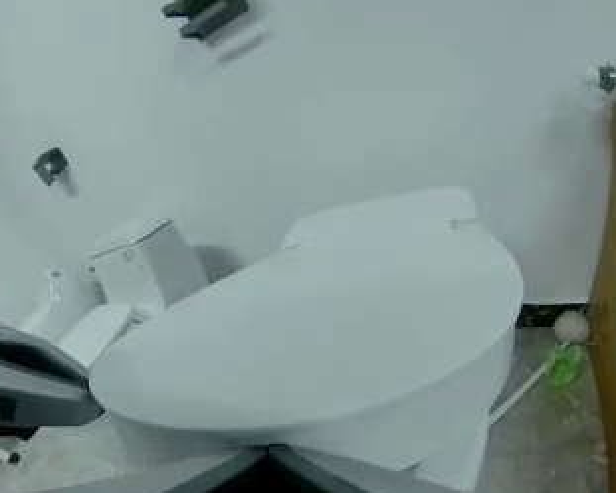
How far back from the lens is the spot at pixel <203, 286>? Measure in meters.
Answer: roughly 0.964 meters
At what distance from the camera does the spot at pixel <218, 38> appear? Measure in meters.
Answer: roughly 0.706 meters
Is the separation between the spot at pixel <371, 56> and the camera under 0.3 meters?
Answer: nope
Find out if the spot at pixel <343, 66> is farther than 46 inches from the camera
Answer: nope
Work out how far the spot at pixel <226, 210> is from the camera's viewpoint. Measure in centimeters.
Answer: roughly 101.1 centimeters
